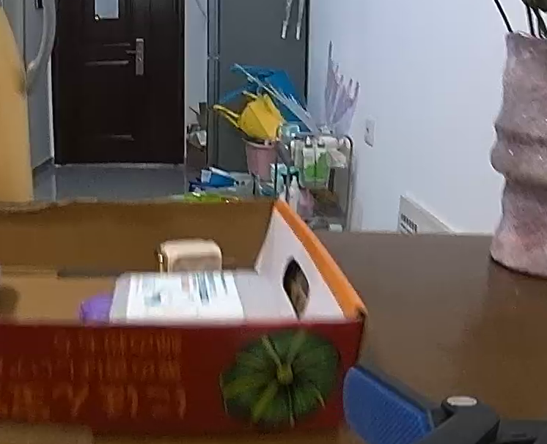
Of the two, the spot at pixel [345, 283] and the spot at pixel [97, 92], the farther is the spot at pixel [97, 92].
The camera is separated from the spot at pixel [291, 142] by 2.1 m.
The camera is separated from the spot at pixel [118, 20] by 4.4 m.
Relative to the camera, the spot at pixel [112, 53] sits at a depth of 4.5 m.
